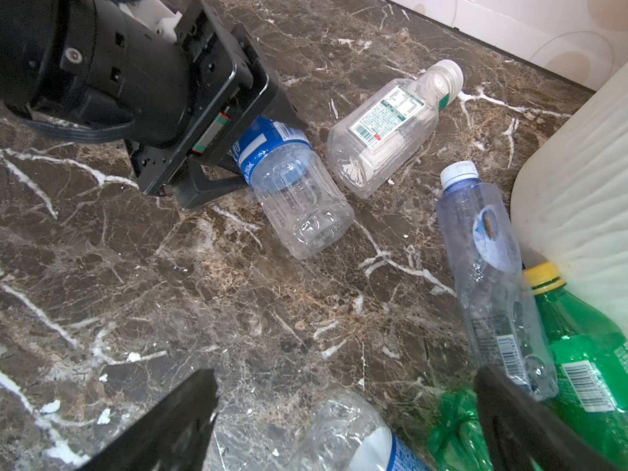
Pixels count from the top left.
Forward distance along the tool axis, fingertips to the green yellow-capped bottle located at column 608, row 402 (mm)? 49 mm in the pointing direction.
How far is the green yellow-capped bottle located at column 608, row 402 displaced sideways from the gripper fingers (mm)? It comes to 179 mm to the right.
